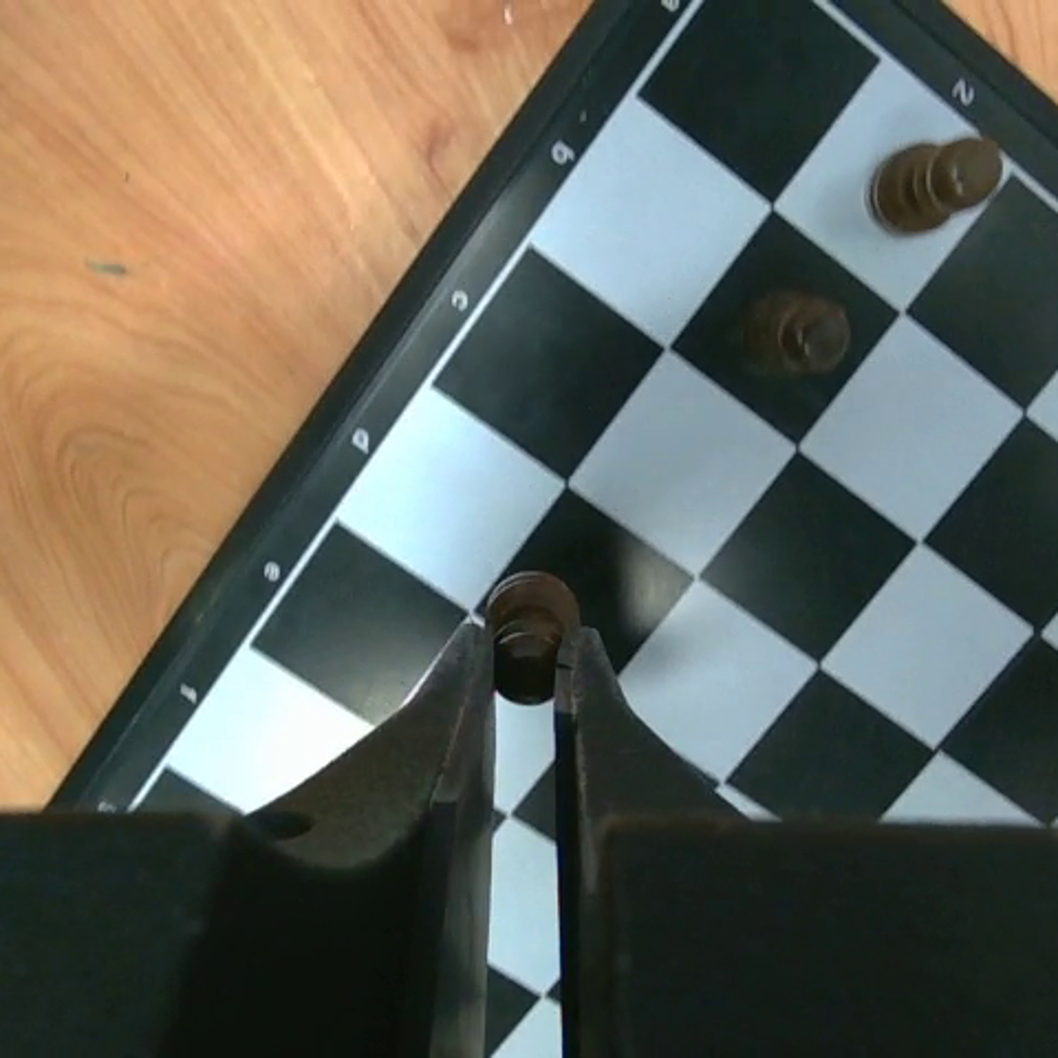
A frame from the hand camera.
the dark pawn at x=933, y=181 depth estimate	15.0 cm
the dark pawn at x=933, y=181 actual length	2.4 cm
